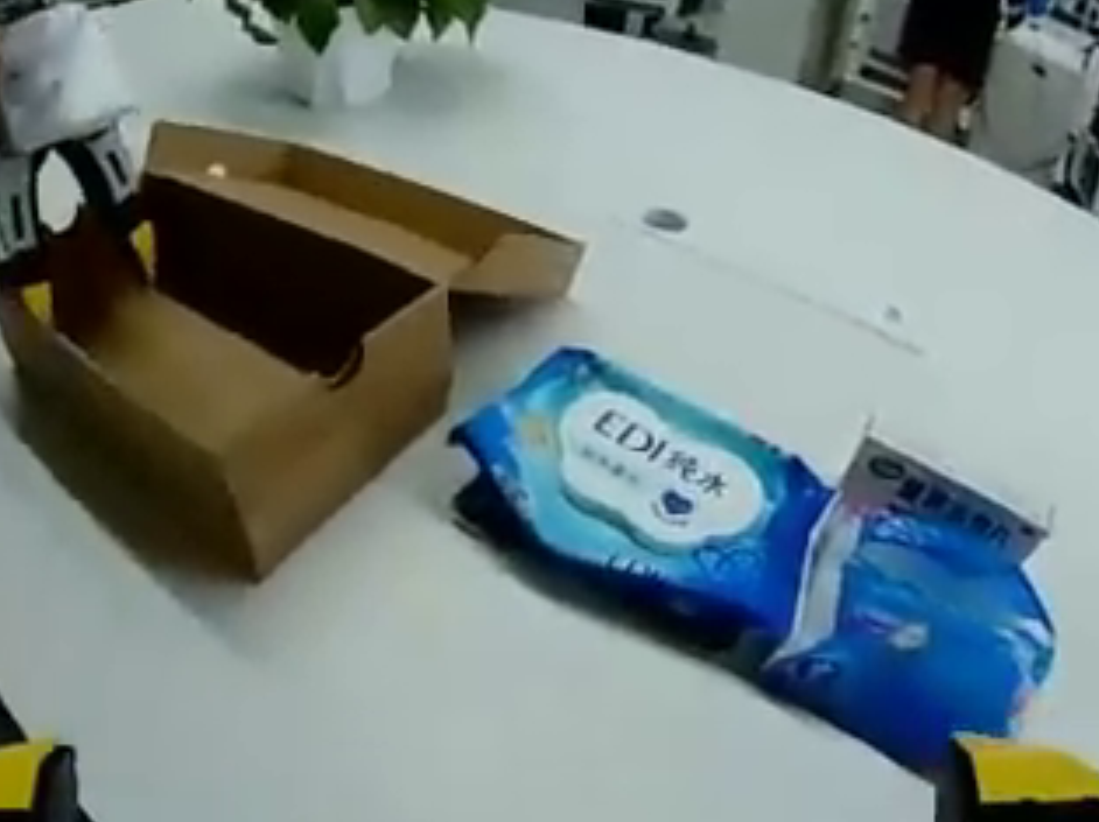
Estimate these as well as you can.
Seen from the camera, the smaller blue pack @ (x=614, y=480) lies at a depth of 352 millimetres.
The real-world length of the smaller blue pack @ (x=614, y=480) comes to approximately 174 millimetres.
